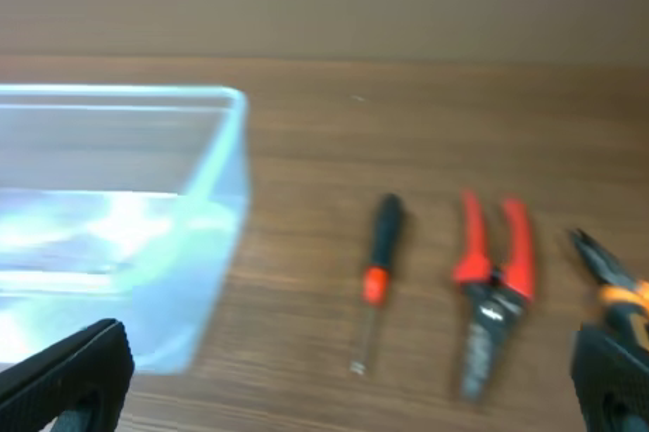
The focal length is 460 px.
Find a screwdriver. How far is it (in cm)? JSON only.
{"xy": [387, 223], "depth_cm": 34.9}
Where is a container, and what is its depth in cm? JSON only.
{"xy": [80, 187], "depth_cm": 40.3}
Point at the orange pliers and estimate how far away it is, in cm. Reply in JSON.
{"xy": [496, 289], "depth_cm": 30.0}
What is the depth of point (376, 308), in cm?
29.9
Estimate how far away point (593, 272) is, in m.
0.311
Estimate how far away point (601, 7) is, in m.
0.545
